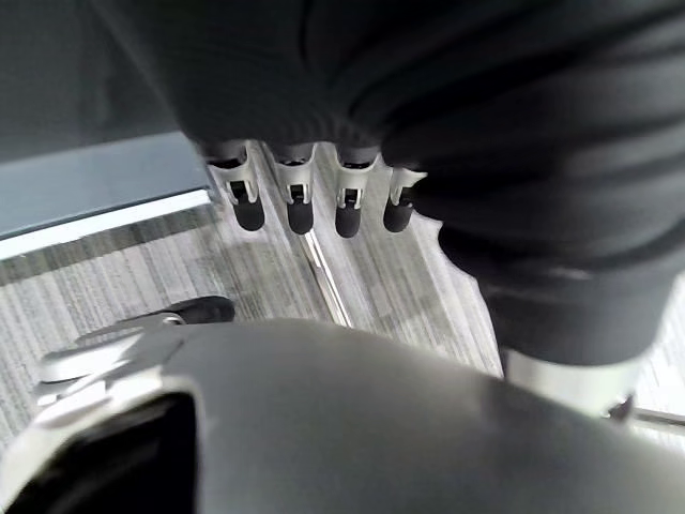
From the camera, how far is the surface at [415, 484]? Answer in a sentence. It's about 56 millimeters away.
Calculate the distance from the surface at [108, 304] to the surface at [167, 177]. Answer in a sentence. It comes to 228 millimeters.
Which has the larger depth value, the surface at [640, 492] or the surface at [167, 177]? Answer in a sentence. The farther one is the surface at [167, 177].
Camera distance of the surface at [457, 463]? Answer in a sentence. I'd estimate 63 millimeters.
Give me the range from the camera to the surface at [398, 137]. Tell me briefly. Depth: 69 millimeters.
